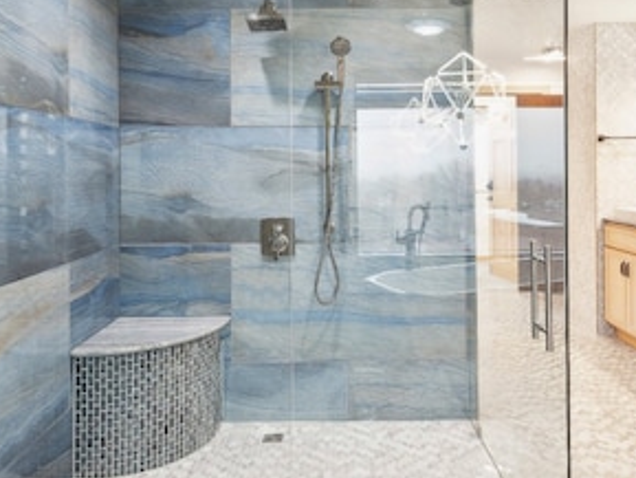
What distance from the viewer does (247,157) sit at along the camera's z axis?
249 cm

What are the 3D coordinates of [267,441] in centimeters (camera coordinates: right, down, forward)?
(-21, 86, 252)

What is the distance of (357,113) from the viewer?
7.24 feet

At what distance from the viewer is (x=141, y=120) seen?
2500 millimetres

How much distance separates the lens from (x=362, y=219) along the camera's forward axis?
226 centimetres

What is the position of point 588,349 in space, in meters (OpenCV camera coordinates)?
(1.92, 0.75, 3.82)

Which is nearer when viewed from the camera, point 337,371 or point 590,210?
point 337,371

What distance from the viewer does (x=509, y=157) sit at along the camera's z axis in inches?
81.4

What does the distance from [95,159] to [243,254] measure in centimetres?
75

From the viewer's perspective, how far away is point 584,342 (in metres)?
3.93

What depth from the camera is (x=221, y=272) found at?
2.56 meters

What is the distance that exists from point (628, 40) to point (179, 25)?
3268 mm

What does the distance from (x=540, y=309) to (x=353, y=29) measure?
1.30 metres

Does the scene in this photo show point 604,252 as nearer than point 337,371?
No

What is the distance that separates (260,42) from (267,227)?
2.68 ft

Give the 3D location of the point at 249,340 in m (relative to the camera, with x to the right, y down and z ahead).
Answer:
(-0.30, 0.44, 2.56)

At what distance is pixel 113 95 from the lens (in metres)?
2.44

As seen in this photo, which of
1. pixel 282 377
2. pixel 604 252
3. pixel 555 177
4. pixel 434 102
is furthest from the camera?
pixel 604 252

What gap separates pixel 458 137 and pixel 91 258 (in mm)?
1624

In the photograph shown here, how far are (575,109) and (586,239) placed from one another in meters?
0.99

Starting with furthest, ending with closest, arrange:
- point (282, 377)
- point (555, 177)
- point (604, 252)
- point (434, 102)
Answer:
point (604, 252) → point (282, 377) → point (434, 102) → point (555, 177)

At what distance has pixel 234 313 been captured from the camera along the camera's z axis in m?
2.57
